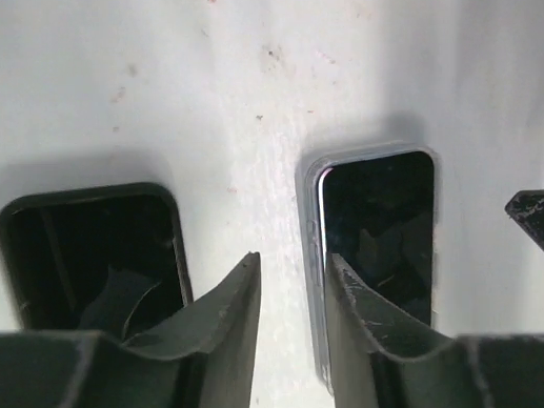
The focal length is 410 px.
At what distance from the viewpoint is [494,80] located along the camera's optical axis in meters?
0.22

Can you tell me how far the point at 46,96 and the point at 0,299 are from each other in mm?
94

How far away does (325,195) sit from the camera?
20.3cm

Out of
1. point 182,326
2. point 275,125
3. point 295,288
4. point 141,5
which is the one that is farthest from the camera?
point 295,288

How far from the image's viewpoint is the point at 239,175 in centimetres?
20.1

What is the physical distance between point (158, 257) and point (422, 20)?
0.17 metres

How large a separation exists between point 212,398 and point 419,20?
20.3 centimetres

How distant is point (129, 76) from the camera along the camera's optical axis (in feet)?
0.59

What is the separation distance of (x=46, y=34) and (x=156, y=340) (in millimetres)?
149

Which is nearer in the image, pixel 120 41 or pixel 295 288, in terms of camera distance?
pixel 120 41

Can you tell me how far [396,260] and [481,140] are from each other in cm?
8.6

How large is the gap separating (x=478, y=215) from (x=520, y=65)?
88 millimetres

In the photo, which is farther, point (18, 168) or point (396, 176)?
point (396, 176)

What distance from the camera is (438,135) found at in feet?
0.72

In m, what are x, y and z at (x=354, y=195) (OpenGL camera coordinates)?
(0.042, 0.005, -0.206)

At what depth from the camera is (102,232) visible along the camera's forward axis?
0.608 feet

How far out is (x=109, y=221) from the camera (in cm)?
18.5

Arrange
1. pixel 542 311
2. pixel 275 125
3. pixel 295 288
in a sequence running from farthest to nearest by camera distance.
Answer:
pixel 542 311 → pixel 295 288 → pixel 275 125

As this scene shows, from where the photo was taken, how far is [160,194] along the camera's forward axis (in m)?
0.19

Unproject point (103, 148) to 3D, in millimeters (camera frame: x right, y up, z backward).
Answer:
(-73, 24, -184)

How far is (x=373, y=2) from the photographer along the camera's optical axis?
0.637ft

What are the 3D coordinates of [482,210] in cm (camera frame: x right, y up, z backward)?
(12.9, -0.4, -24.1)

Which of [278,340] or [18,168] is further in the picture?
[278,340]
